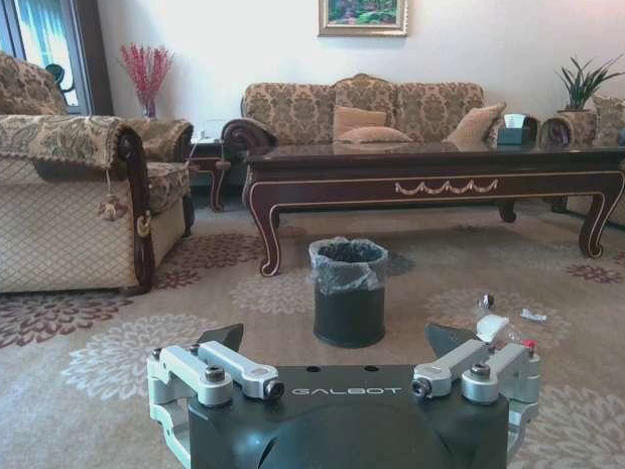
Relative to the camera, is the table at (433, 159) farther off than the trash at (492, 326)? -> Yes
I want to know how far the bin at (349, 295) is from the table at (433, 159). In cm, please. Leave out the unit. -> 81.0
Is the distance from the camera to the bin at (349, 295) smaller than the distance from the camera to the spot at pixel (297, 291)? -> Yes
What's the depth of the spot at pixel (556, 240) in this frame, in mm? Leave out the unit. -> 2157
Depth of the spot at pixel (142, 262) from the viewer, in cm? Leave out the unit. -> 150.9
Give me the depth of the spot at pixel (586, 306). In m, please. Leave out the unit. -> 1.392
